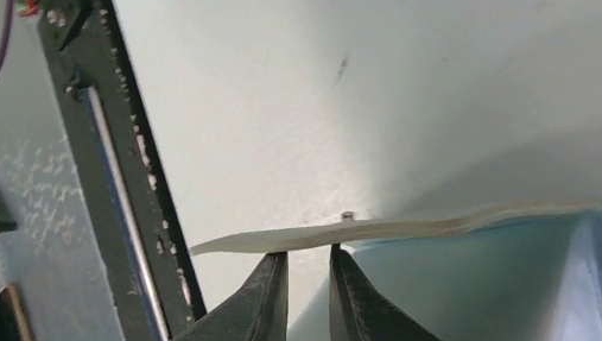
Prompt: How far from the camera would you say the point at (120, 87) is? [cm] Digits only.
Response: 36.1

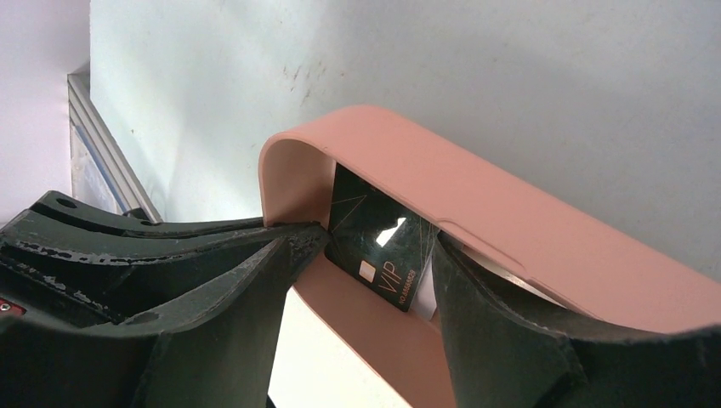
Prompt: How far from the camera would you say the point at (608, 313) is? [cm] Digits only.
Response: 8.5

